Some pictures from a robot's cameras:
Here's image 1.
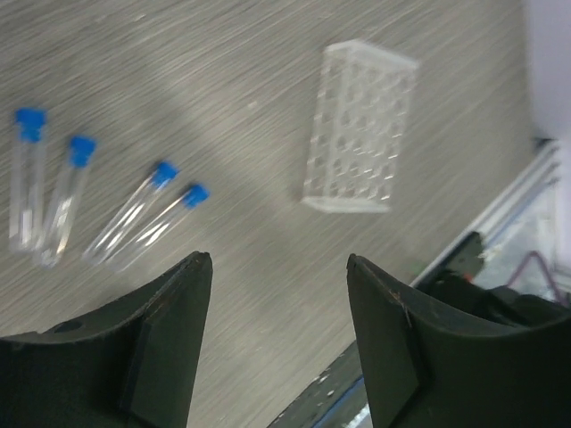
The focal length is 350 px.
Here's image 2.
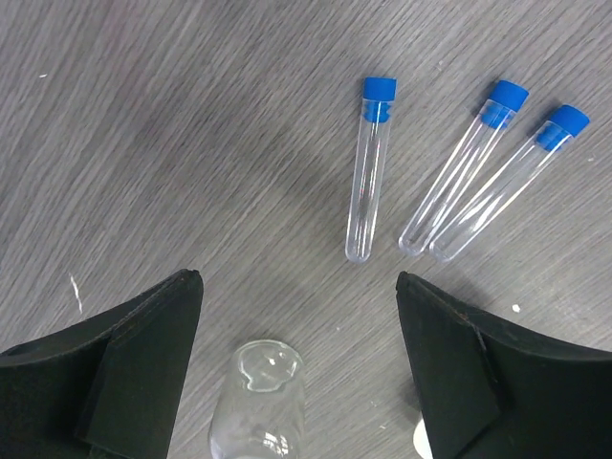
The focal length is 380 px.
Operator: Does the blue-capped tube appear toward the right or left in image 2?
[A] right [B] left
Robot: [A]
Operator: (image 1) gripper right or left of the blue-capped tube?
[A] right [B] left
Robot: [A]
